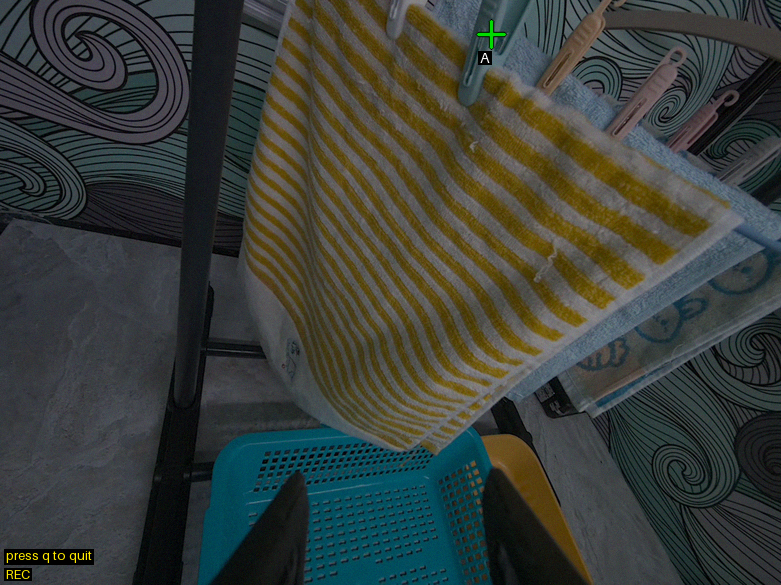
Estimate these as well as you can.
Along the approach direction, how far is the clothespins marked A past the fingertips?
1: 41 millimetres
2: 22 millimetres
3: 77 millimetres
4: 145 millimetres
4: 145 millimetres
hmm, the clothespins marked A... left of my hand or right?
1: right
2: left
1: right
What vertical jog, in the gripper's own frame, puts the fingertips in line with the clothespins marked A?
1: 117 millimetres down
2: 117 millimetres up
2: 117 millimetres up
